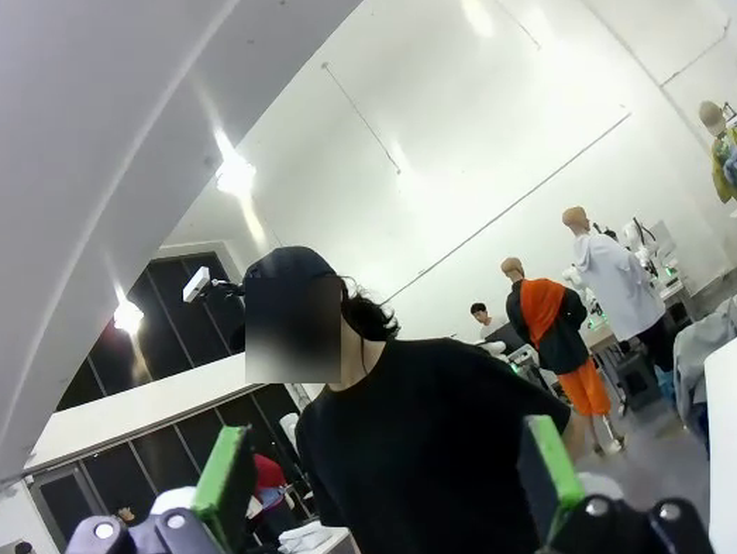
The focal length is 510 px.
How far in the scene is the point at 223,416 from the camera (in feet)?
23.649

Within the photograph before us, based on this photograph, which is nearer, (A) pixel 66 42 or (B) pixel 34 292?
(A) pixel 66 42

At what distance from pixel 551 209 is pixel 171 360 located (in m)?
5.452

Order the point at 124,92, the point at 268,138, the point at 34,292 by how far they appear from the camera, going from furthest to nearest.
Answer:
the point at 268,138, the point at 34,292, the point at 124,92

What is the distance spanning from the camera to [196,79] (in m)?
1.667

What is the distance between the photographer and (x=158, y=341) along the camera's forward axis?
22.360 ft

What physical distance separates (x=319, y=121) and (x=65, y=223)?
4911 millimetres

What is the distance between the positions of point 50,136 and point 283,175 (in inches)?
211.62

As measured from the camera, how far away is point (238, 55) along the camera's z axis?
167.4 cm

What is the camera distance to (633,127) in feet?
16.832

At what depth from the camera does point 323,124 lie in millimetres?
6422

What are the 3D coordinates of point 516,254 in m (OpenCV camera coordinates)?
(1.719, -0.262, 5.727)

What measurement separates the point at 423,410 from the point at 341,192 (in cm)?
581.6

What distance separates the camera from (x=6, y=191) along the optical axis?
1.544 meters

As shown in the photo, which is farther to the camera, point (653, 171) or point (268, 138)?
point (268, 138)

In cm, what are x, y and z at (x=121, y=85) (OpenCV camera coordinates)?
(-83.1, -65.0, 149.3)

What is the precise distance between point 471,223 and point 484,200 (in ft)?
1.008

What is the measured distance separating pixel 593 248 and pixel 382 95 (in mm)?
3971

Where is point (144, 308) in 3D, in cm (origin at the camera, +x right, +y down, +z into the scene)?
(-324.6, 44.8, 686.5)

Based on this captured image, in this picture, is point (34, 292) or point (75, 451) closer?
point (34, 292)

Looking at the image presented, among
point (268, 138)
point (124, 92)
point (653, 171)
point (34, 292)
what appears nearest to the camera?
point (124, 92)

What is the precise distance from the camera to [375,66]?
606.2 cm

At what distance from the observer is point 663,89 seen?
4.996 m
